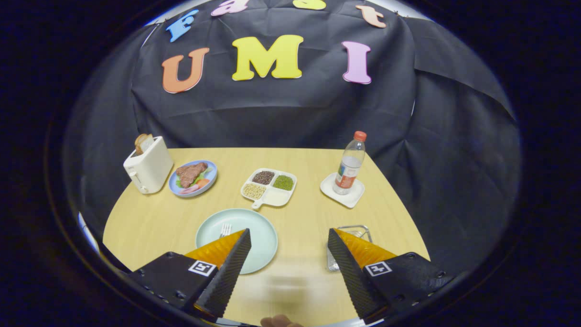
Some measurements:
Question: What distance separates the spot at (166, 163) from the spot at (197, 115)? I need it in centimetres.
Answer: 36.4 cm.

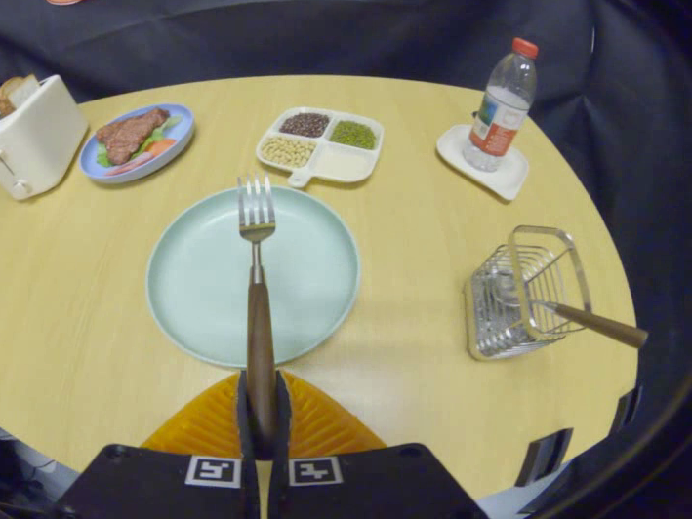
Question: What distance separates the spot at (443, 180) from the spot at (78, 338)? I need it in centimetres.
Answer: 49.0 cm.

